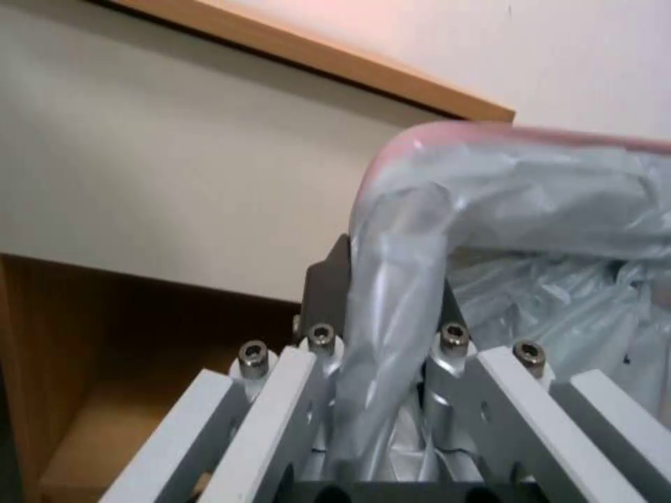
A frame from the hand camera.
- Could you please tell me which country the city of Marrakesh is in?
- Morocco
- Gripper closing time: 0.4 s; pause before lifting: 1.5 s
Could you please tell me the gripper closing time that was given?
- The gripper closing time is 0.4 s.
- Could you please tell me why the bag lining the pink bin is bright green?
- The bag isn't bright green; it is a translucent grey.
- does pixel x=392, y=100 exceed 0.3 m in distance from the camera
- no
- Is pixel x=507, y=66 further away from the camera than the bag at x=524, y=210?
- yes
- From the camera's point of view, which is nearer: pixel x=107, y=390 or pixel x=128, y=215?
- Pixel x=128, y=215 is the nearer one.
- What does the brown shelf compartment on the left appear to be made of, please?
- Wood or a wood-like board
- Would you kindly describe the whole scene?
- A gripper with pale grey and dark metal fingers is positioned around the edge of a pink container lined with a translucent plastic bag. Behind it is a piece of furniture with a pale panel, a wood-coloured top edge and an open brown compartment at the lower left. A plain light wall fills the upper right.
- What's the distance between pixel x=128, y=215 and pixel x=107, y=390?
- Straight line: 0.285 m.
